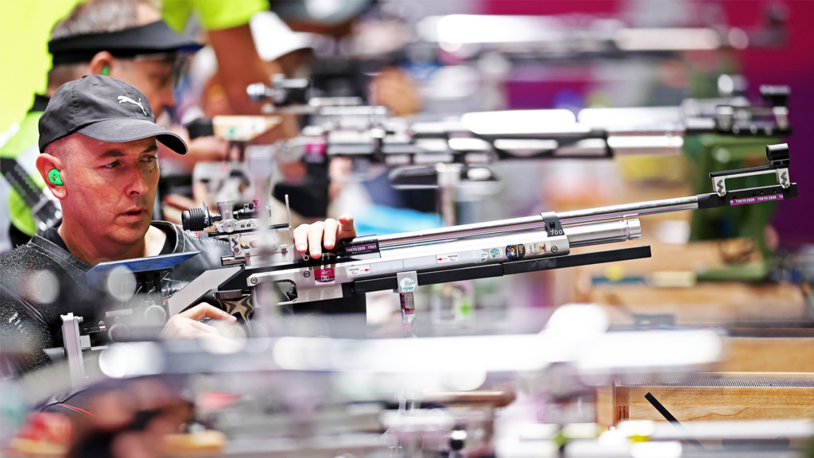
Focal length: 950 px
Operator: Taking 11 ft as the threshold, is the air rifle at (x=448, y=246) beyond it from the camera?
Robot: No
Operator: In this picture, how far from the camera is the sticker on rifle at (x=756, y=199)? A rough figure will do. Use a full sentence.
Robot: The sticker on rifle at (x=756, y=199) sits 4 ft from the camera.
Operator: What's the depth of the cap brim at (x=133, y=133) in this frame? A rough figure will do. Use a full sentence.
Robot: The estimated depth of the cap brim at (x=133, y=133) from the camera is 4 ft.
